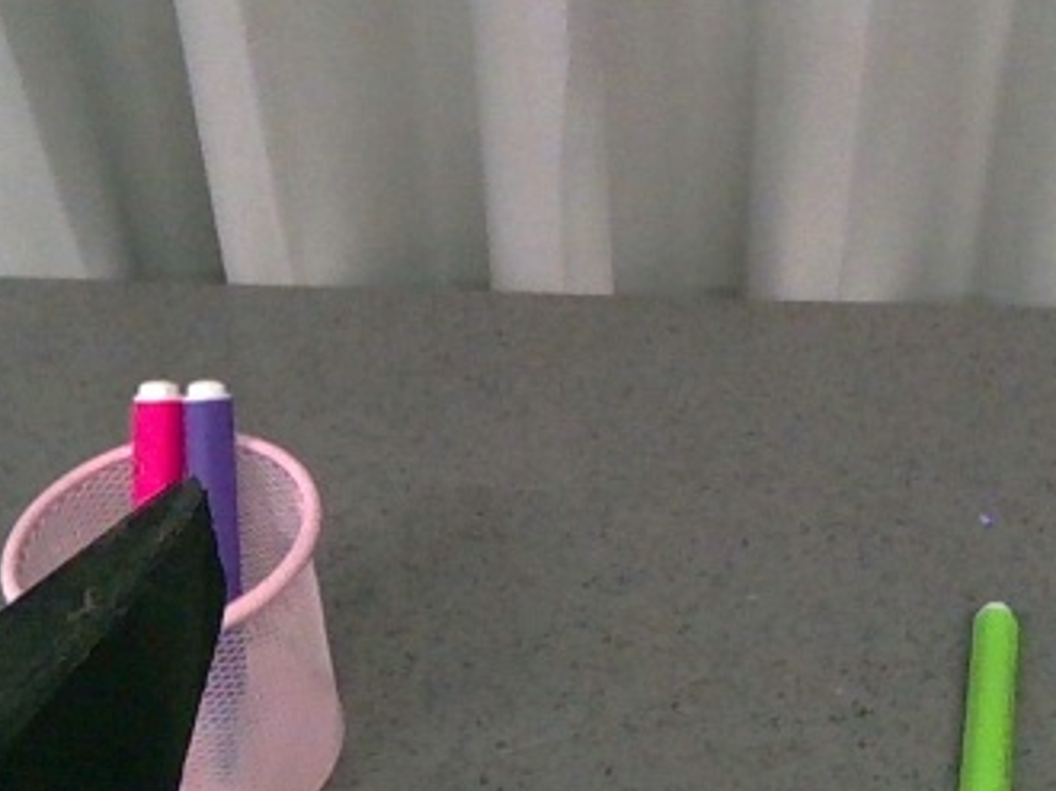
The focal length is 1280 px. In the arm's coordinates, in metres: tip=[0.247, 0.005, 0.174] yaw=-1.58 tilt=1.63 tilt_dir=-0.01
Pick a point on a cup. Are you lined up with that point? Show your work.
Cup: pixel (251, 690)
Spot straight below the gripper: below the picture
Offset right in the picture ≈ -0.118 m
Offset up in the picture ≈ 0.181 m
Picture right, in the arm's axes = (cos(yaw), sin(yaw)) = (cos(-1.58), sin(-1.58)) = (-0.009, -1.000)
Picture up, in the arm's axes = (-sin(yaw), cos(yaw)) = (1.000, -0.009)
Move = offset right · picture right + offset up · picture up = -0.118 · (-0.009, -1.000) + 0.181 · (1.000, -0.009) = (0.182, 0.116) m
Target = tip + move = (0.247, 0.005) + (0.182, 0.116) = (0.429, 0.121) m
Distance to move = √(0.182² + 0.116²) = 0.216 m
Lined up (within 0.02 m)? 0.216 ≥ 0.02, so no
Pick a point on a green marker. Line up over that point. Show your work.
Green marker: pixel (984, 782)
Spot straight below the gripper: below the picture
Offset right in the picture ≈ 0.096 m
Offset up in the picture ≈ 0.195 m
Picture right, in the arm's axes = (cos(yaw), sin(yaw)) = (cos(-1.58), sin(-1.58)) = (-0.009, -1.000)
Picture up, in the arm's axes = (-sin(yaw), cos(yaw)) = (1.000, -0.009)
Move = offset right · picture right + offset up · picture up = 0.096 · (-0.009, -1.000) + 0.195 · (1.000, -0.009) = (0.194, -0.098) m
Target = tip + move = (0.247, 0.005) + (0.194, -0.098) = (0.441, -0.093) m
Distance to move = √(0.194² + (-0.098)²) = 0.217 m
Lined up already (within 0.02 m)? 0.217 ≥ 0.02, so no
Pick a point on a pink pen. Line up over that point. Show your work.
Pink pen: pixel (161, 443)
Spot straight below the gripper: below the picture
Offset right in the picture ≈ -0.150 m
Offset up in the picture ≈ 0.231 m
Picture right, in the arm's axes = (cos(yaw), sin(yaw)) = (cos(-1.58), sin(-1.58)) = (-0.009, -1.000)
Picture up, in the arm's axes = (-sin(yaw), cos(yaw)) = (1.000, -0.009)
Move = offset right · picture right + offset up · picture up = -0.150 · (-0.009, -1.000) + 0.231 · (1.000, -0.009) = (0.232, 0.148) m
Target = tip + move = (0.247, 0.005) + (0.232, 0.148) = (0.479, 0.153) m
Distance to move = √(0.232² + 0.148²) = 0.275 m
Lined up already (within 0.02 m)? 0.275 ≥ 0.02, so no
